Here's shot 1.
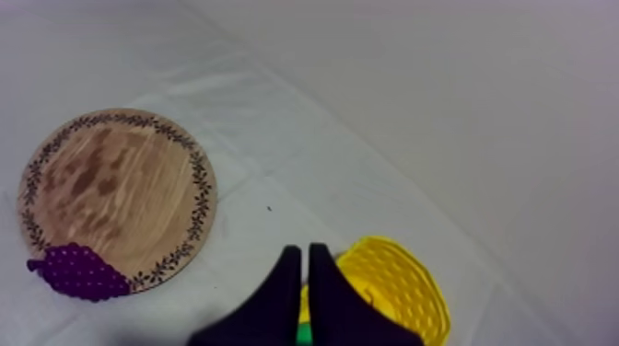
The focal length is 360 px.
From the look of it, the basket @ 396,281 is 46.9 cm from the camera.
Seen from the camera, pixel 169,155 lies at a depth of 50.3 cm.
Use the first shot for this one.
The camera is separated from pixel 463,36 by 48.8 cm.
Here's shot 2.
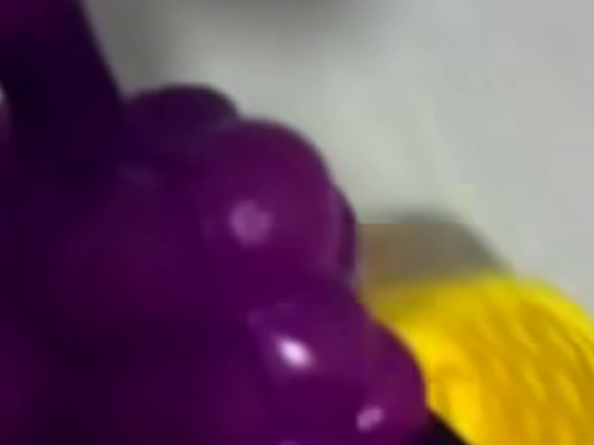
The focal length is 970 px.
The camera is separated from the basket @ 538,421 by 33.9 cm.
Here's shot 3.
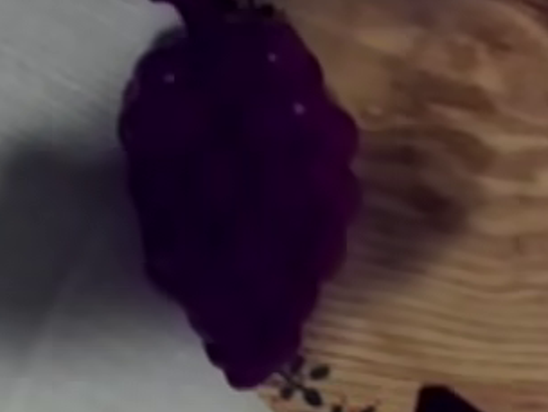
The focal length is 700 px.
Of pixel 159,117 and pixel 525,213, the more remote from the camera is pixel 525,213.
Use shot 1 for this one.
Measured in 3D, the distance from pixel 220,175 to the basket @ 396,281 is 29.7 cm.
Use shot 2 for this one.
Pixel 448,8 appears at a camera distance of 37.0 cm.
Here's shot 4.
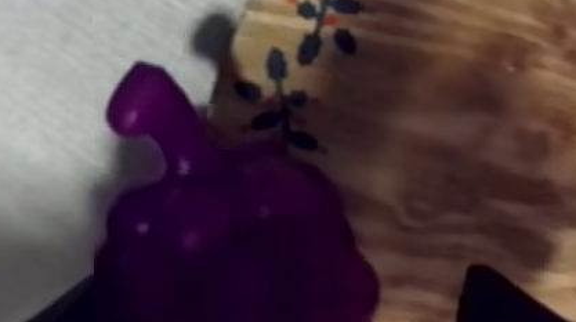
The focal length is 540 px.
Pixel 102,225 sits 16.3 cm from the camera.
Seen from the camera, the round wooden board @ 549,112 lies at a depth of 14.6 cm.
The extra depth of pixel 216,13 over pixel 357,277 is 3.5 cm.
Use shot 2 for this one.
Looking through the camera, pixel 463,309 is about 26.4 cm away.
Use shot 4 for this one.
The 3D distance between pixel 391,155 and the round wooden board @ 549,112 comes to 5.0 cm.
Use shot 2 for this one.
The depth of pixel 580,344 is 28.5 cm.
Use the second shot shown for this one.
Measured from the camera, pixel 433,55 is 37.0 cm away.
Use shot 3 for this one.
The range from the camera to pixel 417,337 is 25.0 cm.
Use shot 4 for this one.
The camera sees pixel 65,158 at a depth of 15.7 cm.
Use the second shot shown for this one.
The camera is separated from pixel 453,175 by 37.5 cm.
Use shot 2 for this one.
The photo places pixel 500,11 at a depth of 37.7 cm.
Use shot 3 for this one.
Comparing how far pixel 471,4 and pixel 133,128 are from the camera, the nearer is pixel 133,128.
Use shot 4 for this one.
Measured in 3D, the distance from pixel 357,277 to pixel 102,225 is 9.1 cm.
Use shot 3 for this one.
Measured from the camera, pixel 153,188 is 18.2 cm away.
